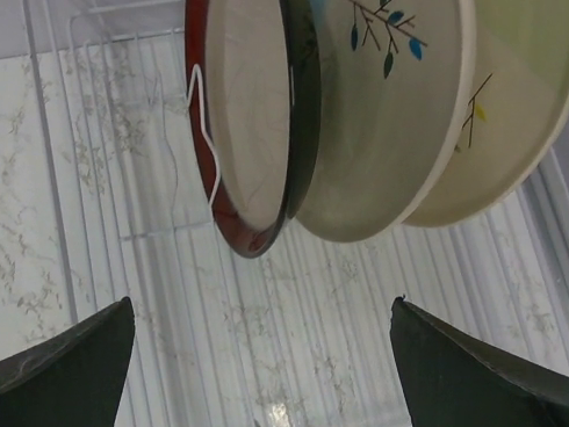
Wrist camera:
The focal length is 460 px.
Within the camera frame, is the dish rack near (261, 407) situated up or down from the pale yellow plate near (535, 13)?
down
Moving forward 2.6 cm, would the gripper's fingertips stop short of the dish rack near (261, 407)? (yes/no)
Yes.
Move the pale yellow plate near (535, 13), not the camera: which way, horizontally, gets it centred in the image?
left
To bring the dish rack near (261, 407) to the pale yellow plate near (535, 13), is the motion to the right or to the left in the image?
right
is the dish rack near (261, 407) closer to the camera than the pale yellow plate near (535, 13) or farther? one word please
farther
